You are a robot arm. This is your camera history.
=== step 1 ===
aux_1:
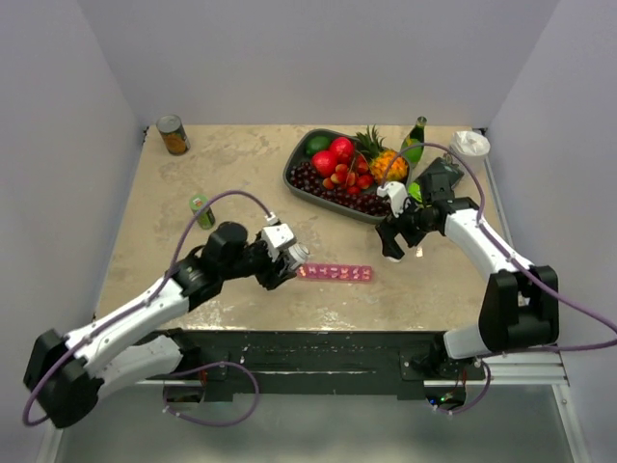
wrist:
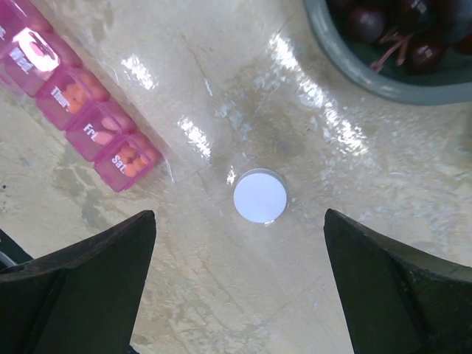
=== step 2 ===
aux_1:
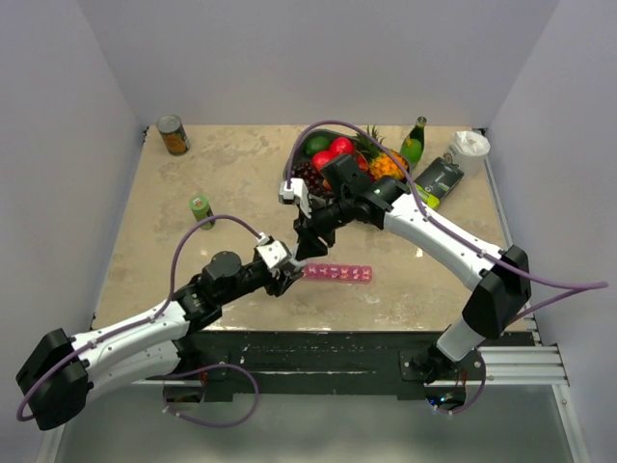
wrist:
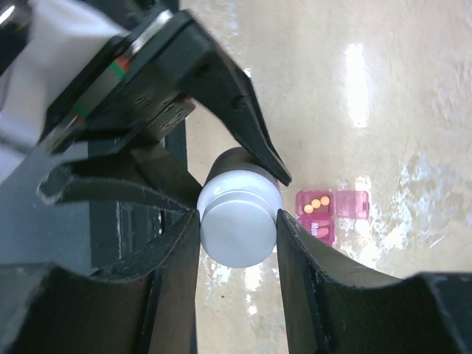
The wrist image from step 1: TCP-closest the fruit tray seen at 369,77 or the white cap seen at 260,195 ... white cap
